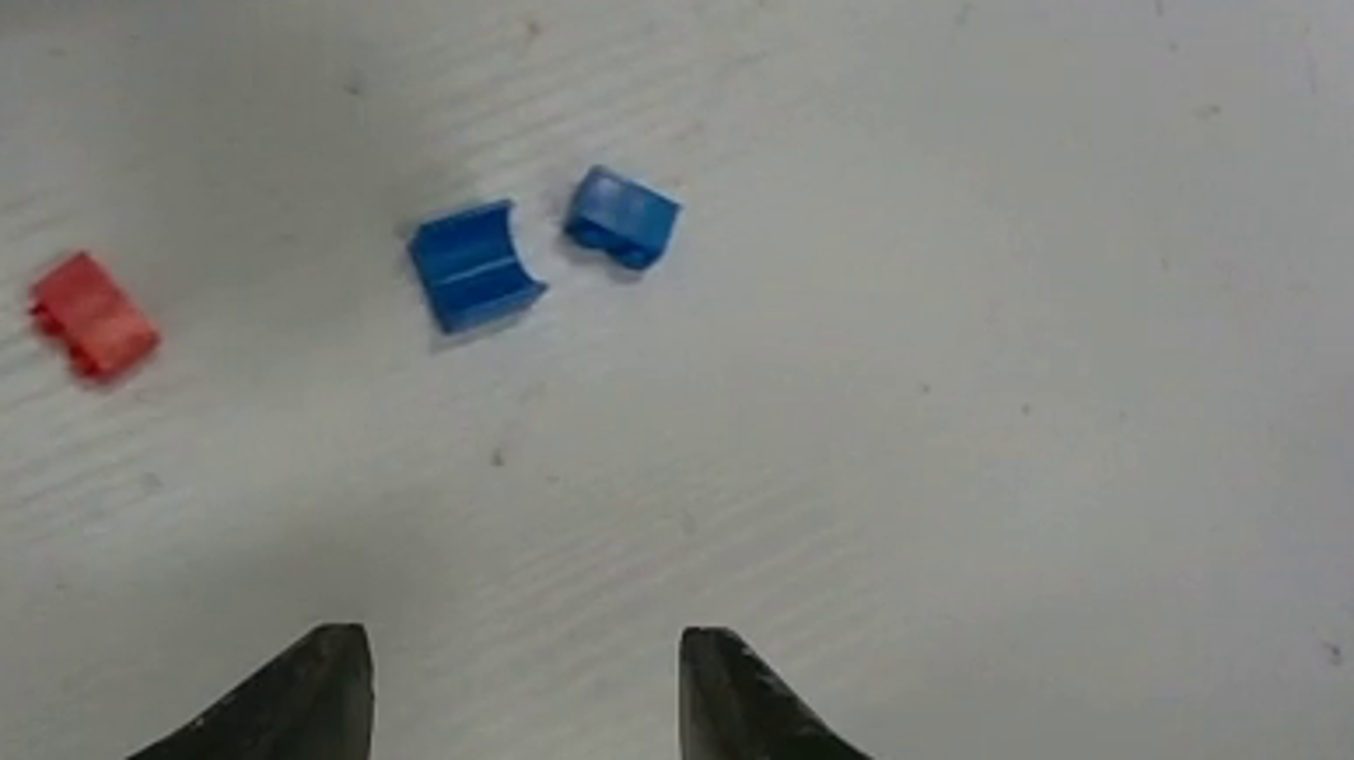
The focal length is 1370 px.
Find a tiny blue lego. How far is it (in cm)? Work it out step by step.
Pixel: (474, 278)
Endpoints: (456, 215), (496, 320)
Span in the image = sqrt((496 - 456)^2 + (320 - 215)^2) = 112 px
Physical span ≈ 1.7 cm
Distance from the camera = focal length * physical span / span in the image = 1370 * 1.7 / 112 = 20.8 cm
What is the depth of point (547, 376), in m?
0.221
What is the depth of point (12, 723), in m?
0.188
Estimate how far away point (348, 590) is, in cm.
20.6
